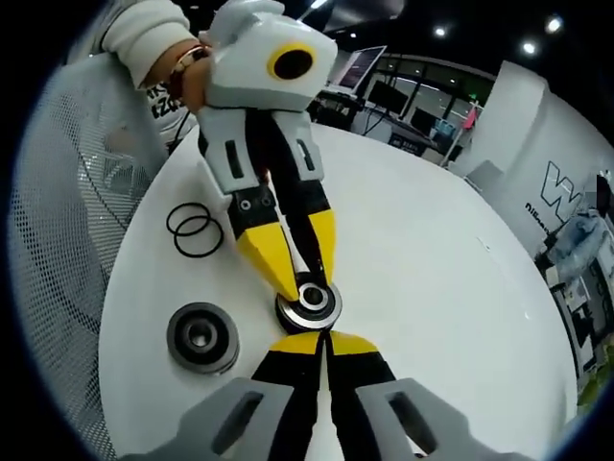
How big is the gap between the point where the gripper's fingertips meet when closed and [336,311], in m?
0.016

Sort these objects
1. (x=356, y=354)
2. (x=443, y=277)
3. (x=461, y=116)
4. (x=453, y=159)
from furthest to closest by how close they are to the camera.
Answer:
(x=461, y=116) > (x=453, y=159) > (x=443, y=277) > (x=356, y=354)

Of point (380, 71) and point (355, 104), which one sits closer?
point (355, 104)

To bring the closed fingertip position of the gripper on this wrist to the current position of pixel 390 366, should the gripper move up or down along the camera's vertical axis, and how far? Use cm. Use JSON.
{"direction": "down", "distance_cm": 3.2}

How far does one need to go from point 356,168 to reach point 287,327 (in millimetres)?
308

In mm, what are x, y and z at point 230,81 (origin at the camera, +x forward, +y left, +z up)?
(73, 42, 77)

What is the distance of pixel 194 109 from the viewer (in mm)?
90

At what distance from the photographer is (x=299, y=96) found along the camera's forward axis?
10.6cm

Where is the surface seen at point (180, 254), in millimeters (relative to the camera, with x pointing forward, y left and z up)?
(131, 103, -15)

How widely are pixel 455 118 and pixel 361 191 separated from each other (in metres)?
3.695

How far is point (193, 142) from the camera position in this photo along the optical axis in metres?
0.262

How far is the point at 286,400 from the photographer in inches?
1.81

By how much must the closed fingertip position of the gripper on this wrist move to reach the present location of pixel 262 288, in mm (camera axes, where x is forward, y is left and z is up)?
(11, 41, 25)

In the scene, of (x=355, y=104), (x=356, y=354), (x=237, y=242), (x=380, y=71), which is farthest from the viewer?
(x=380, y=71)

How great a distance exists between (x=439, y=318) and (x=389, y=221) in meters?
0.139

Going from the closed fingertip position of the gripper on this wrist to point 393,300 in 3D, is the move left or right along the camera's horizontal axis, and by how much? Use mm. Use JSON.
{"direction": "right", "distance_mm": 65}

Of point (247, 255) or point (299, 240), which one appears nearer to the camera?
point (247, 255)

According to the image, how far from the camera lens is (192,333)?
0.271ft

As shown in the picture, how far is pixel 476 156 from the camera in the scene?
1696mm

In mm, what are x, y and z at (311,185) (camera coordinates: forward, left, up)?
(128, 3, 32)

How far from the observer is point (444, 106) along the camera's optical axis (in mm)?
2549

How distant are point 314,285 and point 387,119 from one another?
7.155 feet

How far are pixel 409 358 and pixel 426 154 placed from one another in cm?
251.4

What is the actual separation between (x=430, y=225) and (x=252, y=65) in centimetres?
31.5

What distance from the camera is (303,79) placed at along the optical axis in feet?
0.312

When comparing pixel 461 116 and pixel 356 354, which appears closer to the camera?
pixel 356 354

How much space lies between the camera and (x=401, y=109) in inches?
90.22
